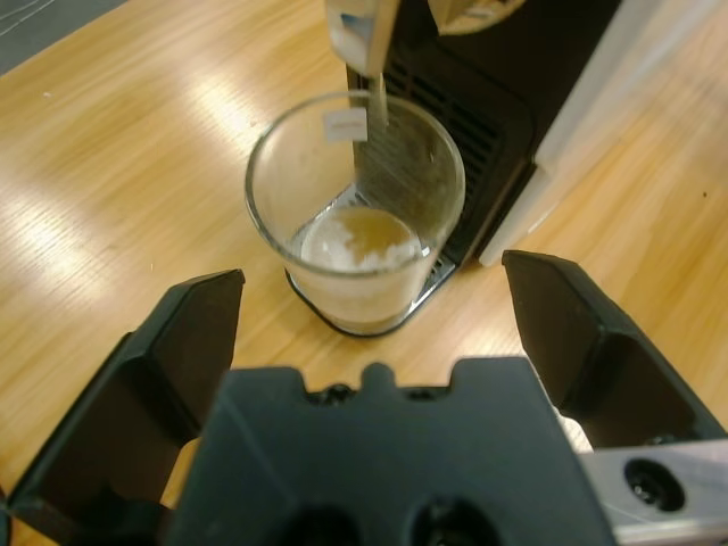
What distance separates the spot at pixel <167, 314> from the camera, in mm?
Around 82 mm
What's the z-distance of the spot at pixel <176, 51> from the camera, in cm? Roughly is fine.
Around 28 cm
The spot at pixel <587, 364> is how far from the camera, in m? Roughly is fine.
Around 0.08 m
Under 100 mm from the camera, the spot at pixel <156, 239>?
Nope
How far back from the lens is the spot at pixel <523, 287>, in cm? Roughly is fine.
Around 11 cm
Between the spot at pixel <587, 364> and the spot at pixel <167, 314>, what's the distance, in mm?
Around 99 mm
